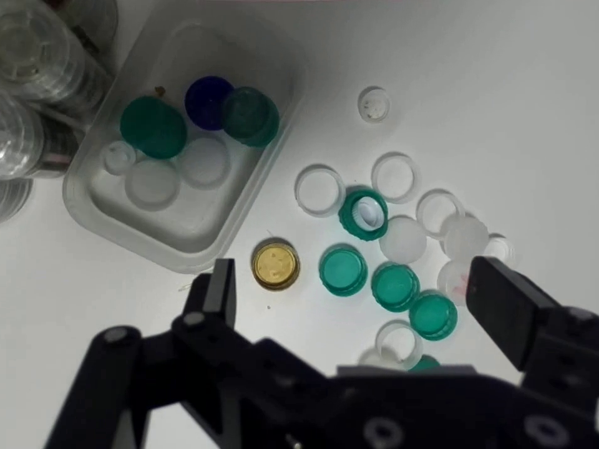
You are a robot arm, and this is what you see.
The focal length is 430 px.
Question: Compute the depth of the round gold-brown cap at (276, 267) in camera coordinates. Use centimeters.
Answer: 35.2 cm

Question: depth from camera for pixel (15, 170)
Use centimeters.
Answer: 20.5 cm

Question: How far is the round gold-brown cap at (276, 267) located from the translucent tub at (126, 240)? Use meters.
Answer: 0.121 m

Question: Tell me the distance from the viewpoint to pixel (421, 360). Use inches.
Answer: 15.2 in

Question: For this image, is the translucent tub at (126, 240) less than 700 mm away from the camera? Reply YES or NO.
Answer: YES

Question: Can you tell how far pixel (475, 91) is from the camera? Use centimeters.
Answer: 37.8 cm

